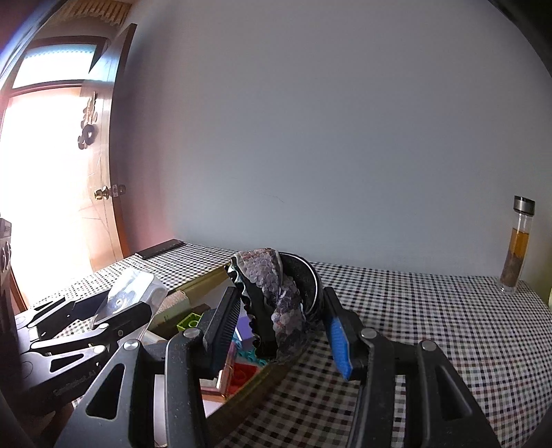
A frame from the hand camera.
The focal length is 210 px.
(1) How much distance lies between the red brick at pixel <245, 374> and the green brick at pixel <190, 321>, point to point in m?
Solution: 0.102 m.
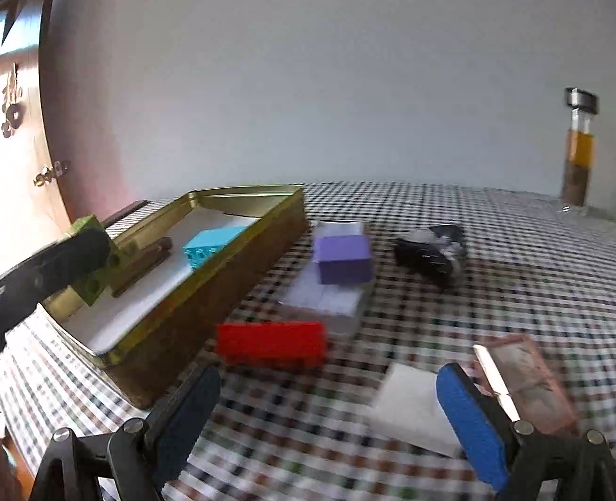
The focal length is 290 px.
(2) How much distance lies between the white box at pixel <324, 302> and the purple block at pixel <343, 258>, point to point in m?
Solution: 0.032 m.
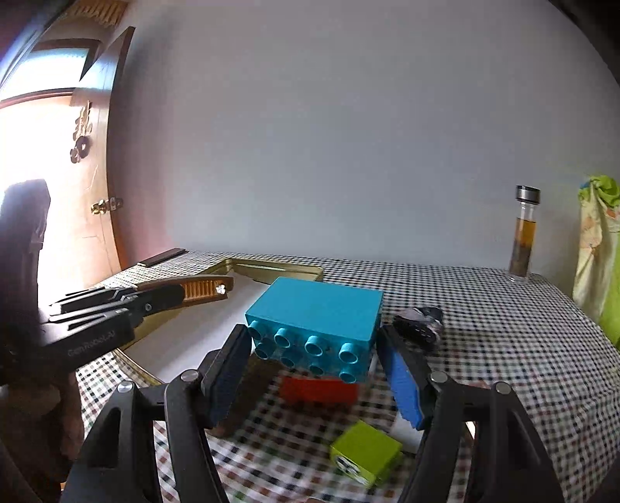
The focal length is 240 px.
(3) How much distance lies between the tray at pixel <287, 269> and the dark toy car at pixel <421, 325>, point to point in m?
Solution: 0.240 m.
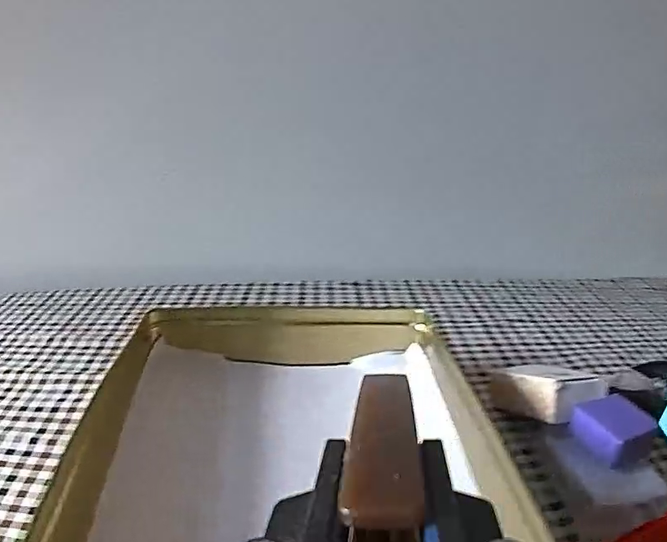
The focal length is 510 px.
(4) How much distance lies between the brown comb at pixel <383, 466> and point <594, 218>, point to point in m?
Solution: 0.580 m.
